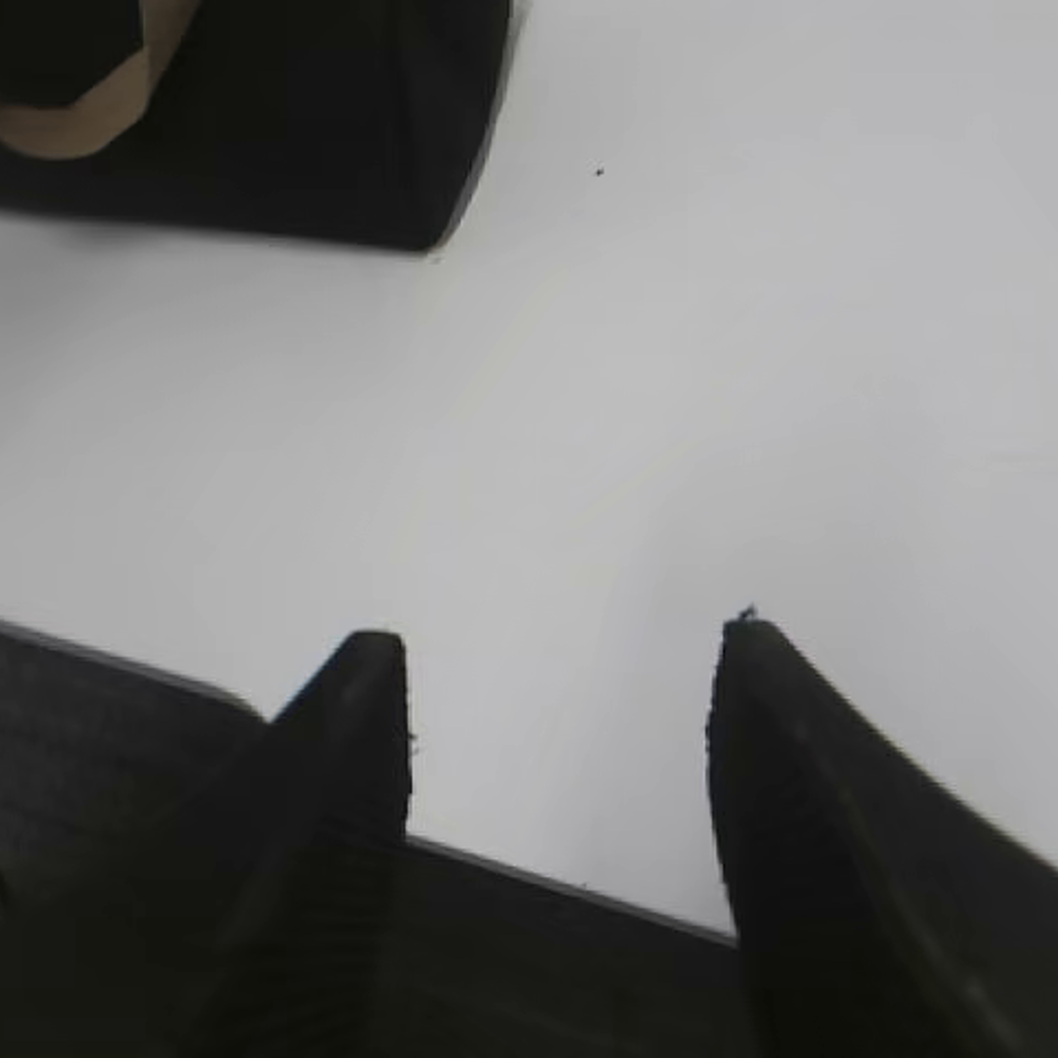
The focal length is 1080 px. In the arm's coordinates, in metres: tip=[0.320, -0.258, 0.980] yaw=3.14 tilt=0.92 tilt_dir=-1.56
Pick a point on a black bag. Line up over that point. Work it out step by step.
Black bag: pixel (303, 109)
Where the gripper would land: (562, 937)
Error right in the picture ~ -0.084 m
Error up in the picture ~ 0.257 m
Picture right, in the arm's axes = (cos(yaw), sin(yaw)) = (cos(3.14), sin(3.14)) = (-1.000, 0.002)
Picture up, in the arm's axes = (-sin(yaw), cos(yaw)) = (-0.002, -1.000)
Move = error right * picture right + error up * picture up = -0.084 * (-1.000, 0.002) + 0.257 * (-0.002, -1.000) = (0.083, -0.257) m
Goal = tip + move = (0.320, -0.258) + (0.083, -0.257) = (0.403, -0.515) m
Distance to move = sqrt(0.083**2 + (-0.257)**2) = 0.270 m
Already lined up (within 0.02 m)? 0.270 >= 0.02, so no
